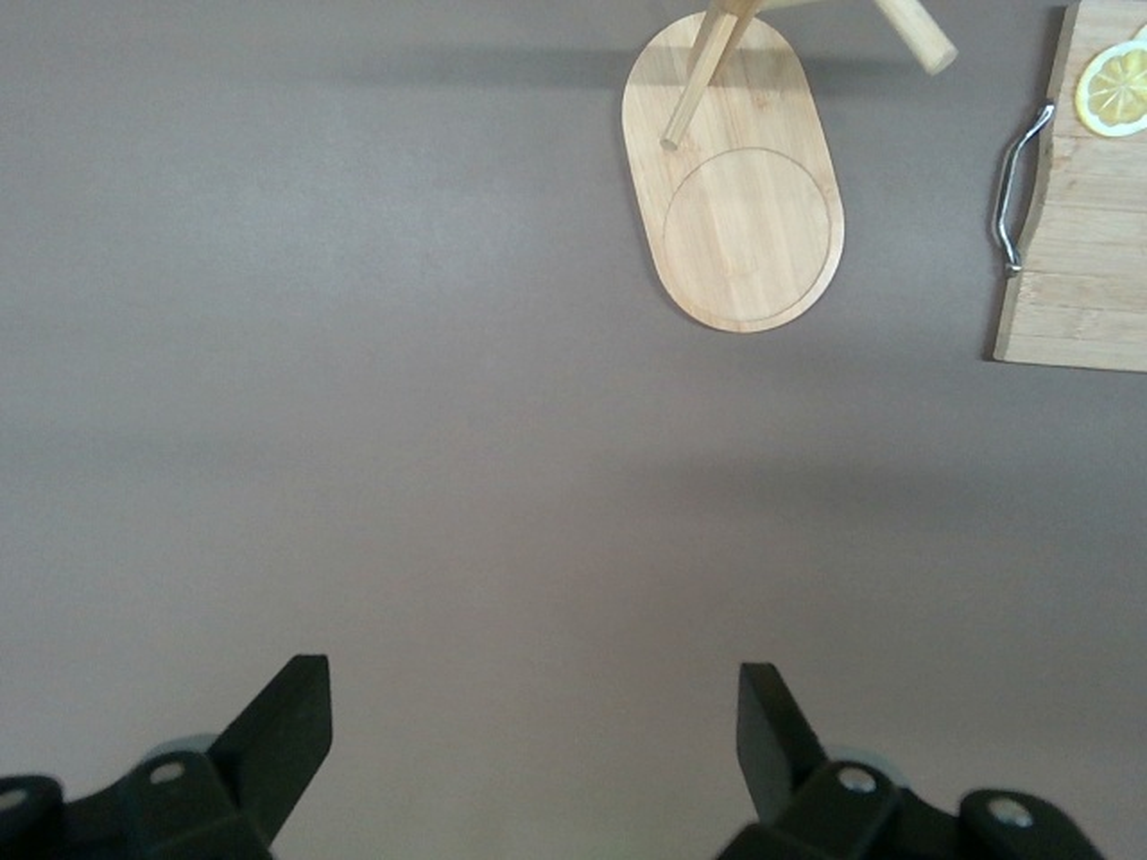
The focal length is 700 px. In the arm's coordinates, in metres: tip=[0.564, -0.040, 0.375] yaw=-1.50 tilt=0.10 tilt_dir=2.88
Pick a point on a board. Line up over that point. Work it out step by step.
Board: at (742, 214)
Where the gripper would land: (582, 427)
Gap right in the picture ≈ 0.117 m
Gap up in the picture ≈ 0.155 m
Picture right, in the arm's axes = (cos(yaw), sin(yaw)) = (cos(-1.50), sin(-1.50)) = (0.071, -0.997)
Picture up, in the arm's axes = (-sin(yaw), cos(yaw)) = (0.997, 0.071)
Move = gap right × picture right + gap up × picture up = 0.117 × (0.071, -0.997) + 0.155 × (0.997, 0.071) = (0.163, -0.106) m
Goal = tip + move = (0.564, -0.040) + (0.163, -0.106) = (0.727, -0.146) m
Distance to move = √(0.163² + (-0.106)²) = 0.194 m
Lined up before moving (within 0.02 m)? 0.194 ≥ 0.02, so no
